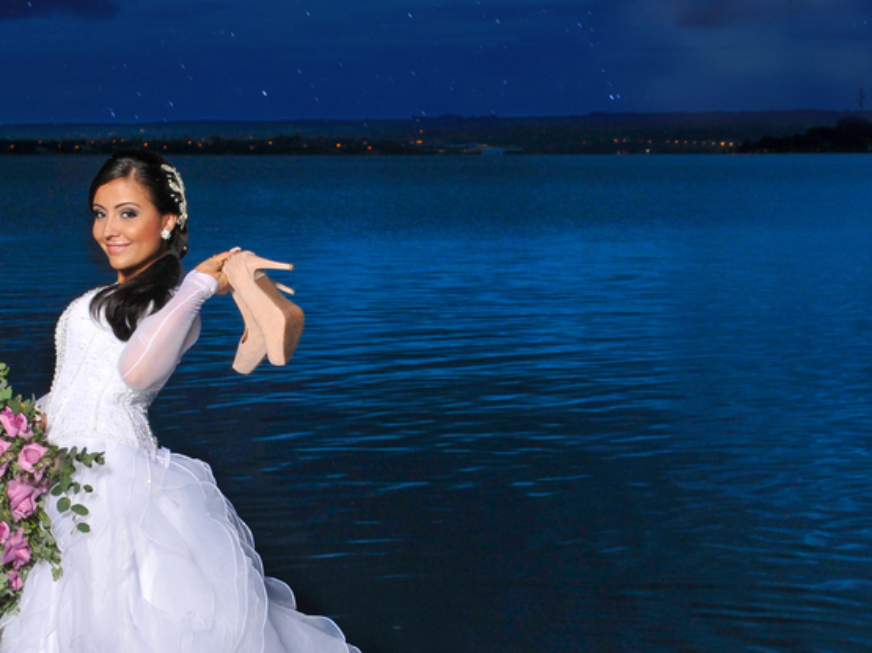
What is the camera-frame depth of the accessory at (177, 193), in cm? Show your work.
Edges: (165, 162), (185, 227)
True size parallel to the image plane ≈ 13.8 cm
Apparent size = √((185 - 165)² + (227 - 162)²) = 68 px
Focal length ≈ 2040 px
Distance from the camera = focal length × true size / apparent size = 2040 × 13.8 / 68 = 414.0 cm
